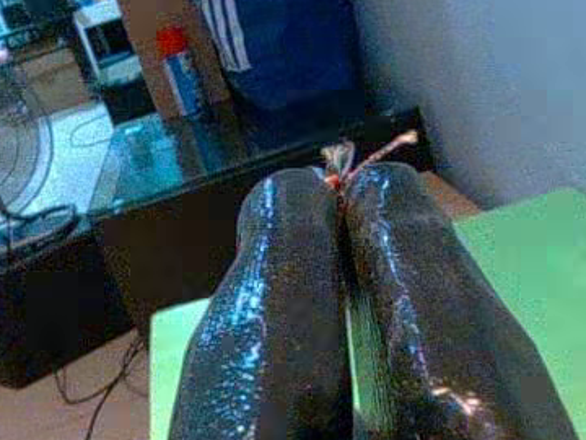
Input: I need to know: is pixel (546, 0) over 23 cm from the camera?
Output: Yes
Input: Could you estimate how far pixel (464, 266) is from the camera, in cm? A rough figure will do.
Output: 7 cm
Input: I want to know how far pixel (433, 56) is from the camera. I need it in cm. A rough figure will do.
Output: 83 cm
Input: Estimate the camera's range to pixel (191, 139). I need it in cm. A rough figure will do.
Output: 105 cm
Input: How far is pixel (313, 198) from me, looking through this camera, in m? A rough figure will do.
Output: 0.09 m
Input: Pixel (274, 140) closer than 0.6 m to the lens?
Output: No
